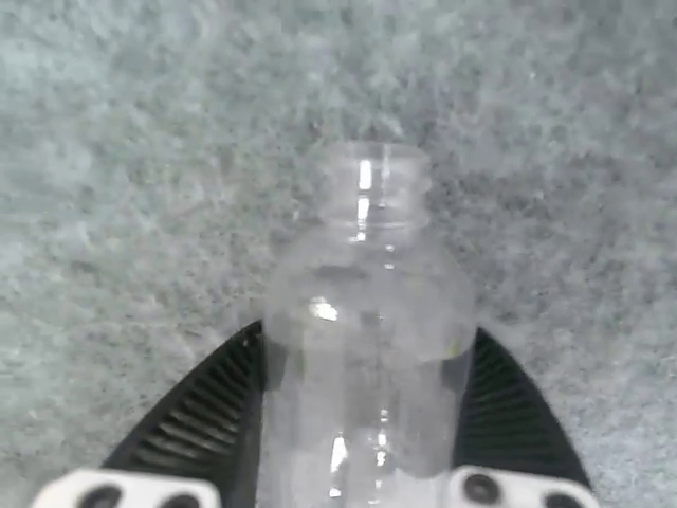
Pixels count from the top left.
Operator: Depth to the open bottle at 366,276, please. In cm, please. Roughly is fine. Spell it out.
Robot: ten centimetres
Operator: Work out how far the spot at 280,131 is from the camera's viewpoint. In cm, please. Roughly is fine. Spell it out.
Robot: ten centimetres
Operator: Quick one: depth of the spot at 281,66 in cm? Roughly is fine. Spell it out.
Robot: ten centimetres
